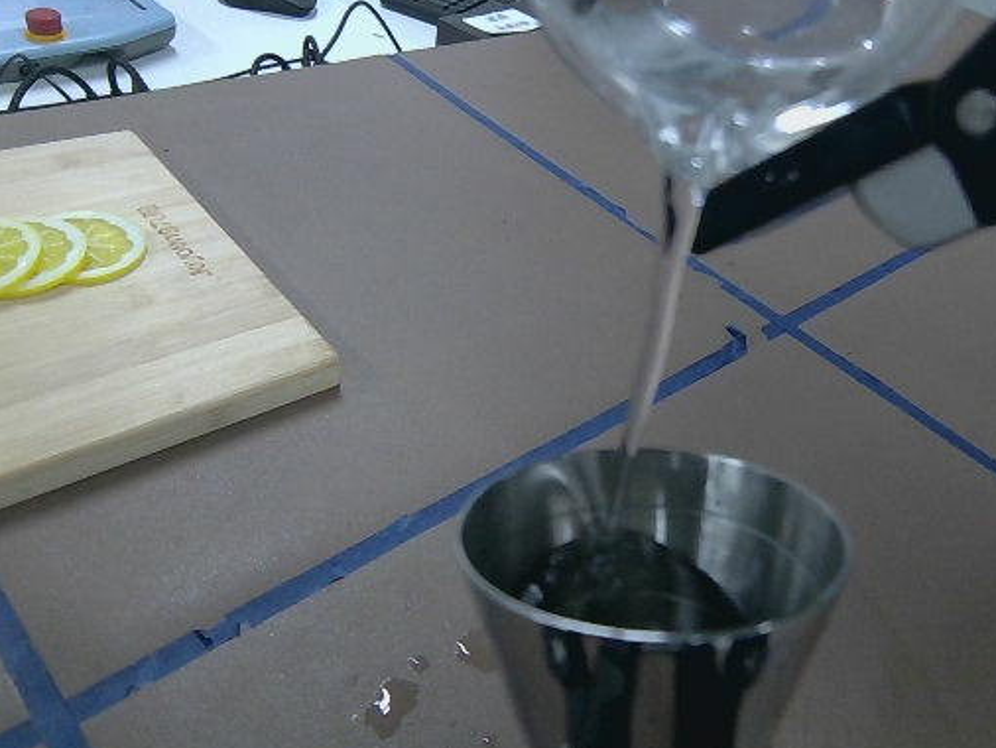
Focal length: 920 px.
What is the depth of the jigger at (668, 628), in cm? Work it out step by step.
Physical size ≈ 3.9 cm
Edges: (487, 628), (821, 628)
Size in pixels = 821 - 487 = 334 px
Distance from the camera = focal length * physical size / size in pixels = 920 * 3.9 / 334 = 10.7 cm
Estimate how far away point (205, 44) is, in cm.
92.0
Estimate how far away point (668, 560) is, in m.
0.139
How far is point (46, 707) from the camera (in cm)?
28.7
